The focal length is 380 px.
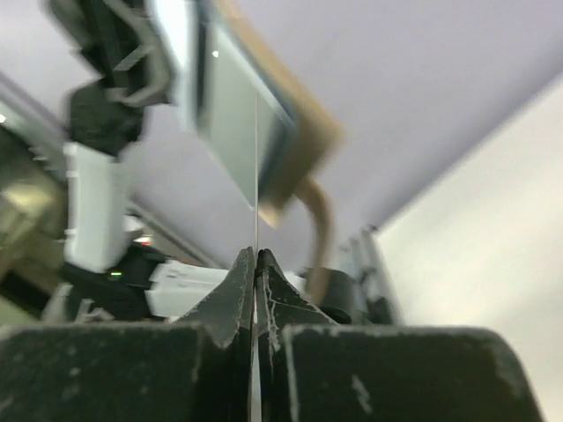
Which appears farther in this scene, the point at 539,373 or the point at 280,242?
the point at 280,242

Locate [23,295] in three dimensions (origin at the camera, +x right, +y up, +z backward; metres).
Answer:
(-3.062, -1.003, -4.308)

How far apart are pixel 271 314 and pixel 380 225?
72.7 cm

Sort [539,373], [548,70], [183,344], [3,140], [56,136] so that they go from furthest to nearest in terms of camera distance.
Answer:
[56,136] → [548,70] → [3,140] → [539,373] → [183,344]

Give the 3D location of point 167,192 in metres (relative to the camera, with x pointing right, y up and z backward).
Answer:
(-0.234, 0.038, -0.770)

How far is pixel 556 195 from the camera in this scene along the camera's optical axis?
463mm

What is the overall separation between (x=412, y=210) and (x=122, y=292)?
0.498 metres

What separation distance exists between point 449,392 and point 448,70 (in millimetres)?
708

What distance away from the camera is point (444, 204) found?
0.625 metres

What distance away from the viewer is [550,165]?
1.644ft

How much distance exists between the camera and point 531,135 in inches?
22.32

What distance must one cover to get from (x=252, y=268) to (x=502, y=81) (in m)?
0.684

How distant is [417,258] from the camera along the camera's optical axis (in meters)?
0.590

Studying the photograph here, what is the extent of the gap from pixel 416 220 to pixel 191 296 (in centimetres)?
40.1

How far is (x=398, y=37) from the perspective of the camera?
625 millimetres

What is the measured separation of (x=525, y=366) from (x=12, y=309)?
524.6 cm

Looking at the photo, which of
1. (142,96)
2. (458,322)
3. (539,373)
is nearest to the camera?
(142,96)

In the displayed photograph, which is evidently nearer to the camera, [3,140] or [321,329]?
[321,329]

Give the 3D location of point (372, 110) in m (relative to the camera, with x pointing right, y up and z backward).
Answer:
(0.158, 0.176, -0.679)

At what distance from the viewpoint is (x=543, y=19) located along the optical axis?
60.3cm

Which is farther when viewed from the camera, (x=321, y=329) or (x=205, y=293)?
(x=205, y=293)

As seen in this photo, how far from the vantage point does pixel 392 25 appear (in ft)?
2.022

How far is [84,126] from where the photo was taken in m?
0.352
